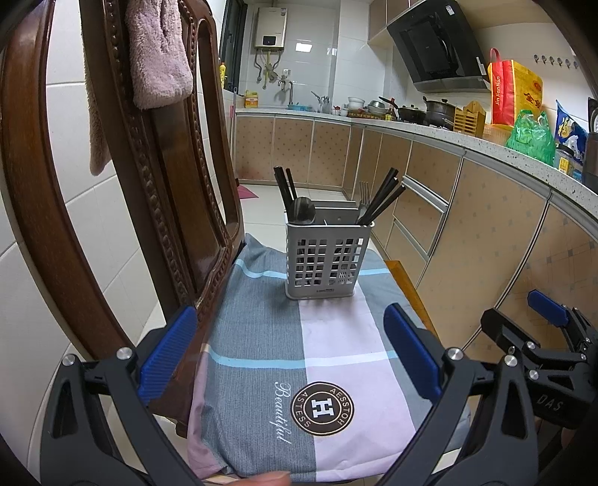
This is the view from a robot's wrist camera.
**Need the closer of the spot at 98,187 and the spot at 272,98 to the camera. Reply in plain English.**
Comparing the spot at 98,187 with the spot at 272,98, the nearer to the camera is the spot at 98,187.

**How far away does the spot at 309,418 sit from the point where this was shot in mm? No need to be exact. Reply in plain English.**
The camera depth at the spot at 309,418 is 224 millimeters.

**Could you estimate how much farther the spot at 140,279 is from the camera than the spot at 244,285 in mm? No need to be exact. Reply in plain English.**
Seen from the camera, the spot at 140,279 lies further off than the spot at 244,285 by about 302 millimeters.

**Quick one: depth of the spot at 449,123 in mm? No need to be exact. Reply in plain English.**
From the lens, the spot at 449,123 is about 861 millimeters away.

